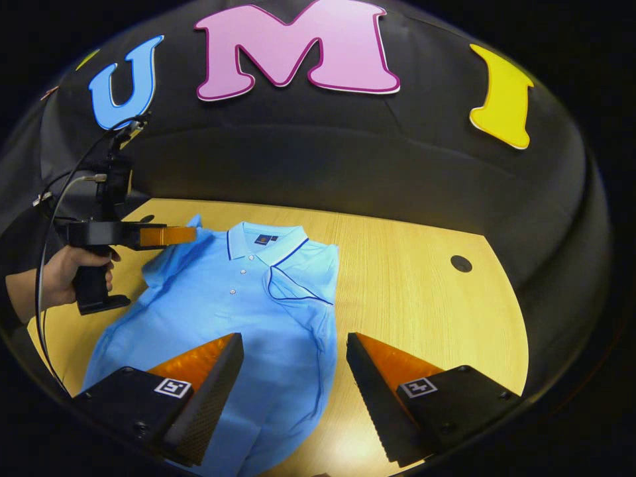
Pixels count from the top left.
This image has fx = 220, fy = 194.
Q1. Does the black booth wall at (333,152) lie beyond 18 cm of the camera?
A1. Yes

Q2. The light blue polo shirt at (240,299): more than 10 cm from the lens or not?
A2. Yes

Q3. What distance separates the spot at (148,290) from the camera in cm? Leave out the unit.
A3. 26.1

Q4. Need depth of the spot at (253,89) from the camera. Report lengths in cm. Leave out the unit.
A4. 26.4

